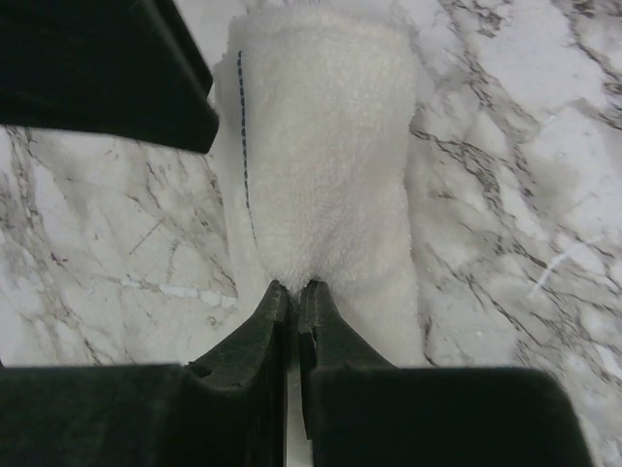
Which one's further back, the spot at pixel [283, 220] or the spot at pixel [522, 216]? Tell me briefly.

Probably the spot at pixel [522, 216].

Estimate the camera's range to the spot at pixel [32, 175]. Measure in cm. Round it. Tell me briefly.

The spot at pixel [32, 175] sits about 28 cm away.

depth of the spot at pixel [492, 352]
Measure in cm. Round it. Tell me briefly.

Depth: 19 cm.

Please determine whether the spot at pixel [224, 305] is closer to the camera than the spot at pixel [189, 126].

no

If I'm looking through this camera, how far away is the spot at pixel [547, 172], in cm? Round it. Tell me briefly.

About 19 cm.

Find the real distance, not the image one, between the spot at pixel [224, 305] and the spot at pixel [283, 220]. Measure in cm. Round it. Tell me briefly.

About 11 cm apart.

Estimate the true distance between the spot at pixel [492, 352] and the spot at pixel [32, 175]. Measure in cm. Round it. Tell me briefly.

Roughly 30 cm.

